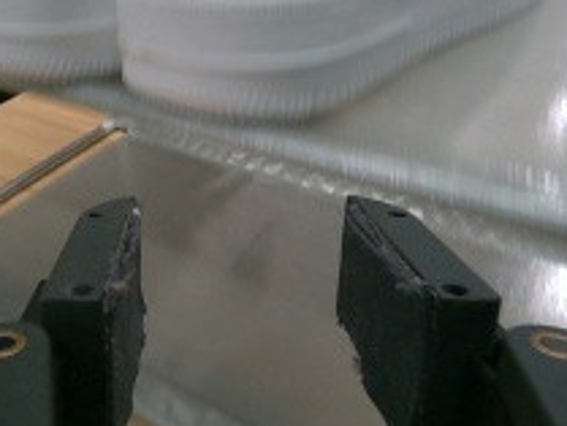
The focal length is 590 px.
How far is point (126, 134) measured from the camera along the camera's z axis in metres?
0.569

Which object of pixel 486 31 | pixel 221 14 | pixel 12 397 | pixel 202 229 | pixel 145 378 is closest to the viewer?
pixel 12 397

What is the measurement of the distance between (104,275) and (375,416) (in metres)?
0.282

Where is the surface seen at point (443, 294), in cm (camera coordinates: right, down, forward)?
(1.9, 1.0, 7.5)

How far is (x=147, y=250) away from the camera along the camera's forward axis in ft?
1.415

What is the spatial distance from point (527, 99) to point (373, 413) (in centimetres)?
19.1

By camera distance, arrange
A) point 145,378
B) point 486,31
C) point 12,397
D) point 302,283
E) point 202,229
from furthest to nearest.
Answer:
point 202,229
point 302,283
point 145,378
point 486,31
point 12,397

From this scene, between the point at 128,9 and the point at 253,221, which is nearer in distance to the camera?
the point at 128,9

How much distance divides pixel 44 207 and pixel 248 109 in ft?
1.129

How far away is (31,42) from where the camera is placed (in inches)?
7.85

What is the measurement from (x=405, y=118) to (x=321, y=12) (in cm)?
4.4

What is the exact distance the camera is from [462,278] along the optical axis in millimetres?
80

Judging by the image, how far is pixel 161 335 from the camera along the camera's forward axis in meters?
0.366

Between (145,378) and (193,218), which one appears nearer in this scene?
(145,378)

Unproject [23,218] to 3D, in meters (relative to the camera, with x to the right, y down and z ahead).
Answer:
(-0.215, 0.005, 0.462)

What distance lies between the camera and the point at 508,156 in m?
0.180

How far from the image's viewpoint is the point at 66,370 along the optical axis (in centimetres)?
7.0

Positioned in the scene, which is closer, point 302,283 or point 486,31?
point 486,31

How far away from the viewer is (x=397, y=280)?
3.24 inches

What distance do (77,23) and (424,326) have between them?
172mm

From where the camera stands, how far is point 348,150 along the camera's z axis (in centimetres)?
18.2

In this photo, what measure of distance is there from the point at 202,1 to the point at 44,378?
140 mm

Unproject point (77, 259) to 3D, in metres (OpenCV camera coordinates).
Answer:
(-0.028, 0.006, 0.078)
